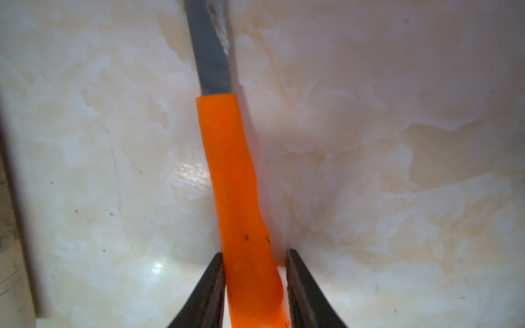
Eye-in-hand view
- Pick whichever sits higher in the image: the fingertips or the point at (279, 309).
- the fingertips
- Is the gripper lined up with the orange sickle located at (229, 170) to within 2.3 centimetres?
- no
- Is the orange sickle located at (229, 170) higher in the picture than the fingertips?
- yes
